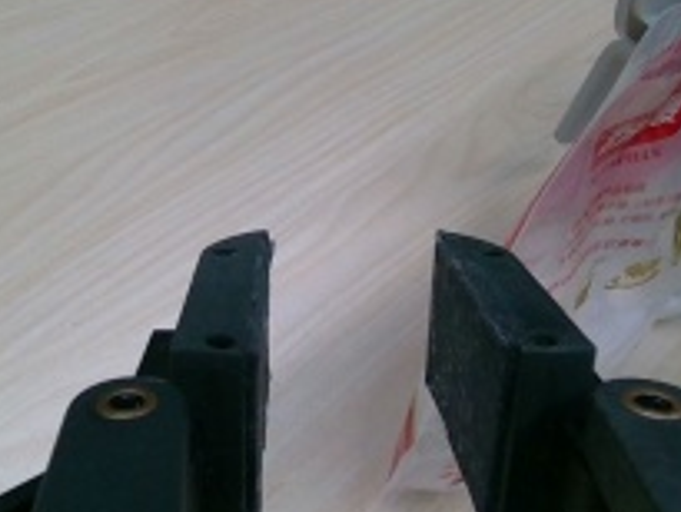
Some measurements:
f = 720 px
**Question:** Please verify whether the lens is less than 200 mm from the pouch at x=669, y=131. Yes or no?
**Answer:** yes

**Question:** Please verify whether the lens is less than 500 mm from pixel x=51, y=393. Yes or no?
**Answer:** yes

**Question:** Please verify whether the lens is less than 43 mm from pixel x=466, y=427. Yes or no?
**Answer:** no

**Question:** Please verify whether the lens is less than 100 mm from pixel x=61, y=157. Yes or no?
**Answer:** no

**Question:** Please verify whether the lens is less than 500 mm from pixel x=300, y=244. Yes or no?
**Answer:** yes

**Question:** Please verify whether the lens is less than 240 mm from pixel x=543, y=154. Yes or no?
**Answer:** no

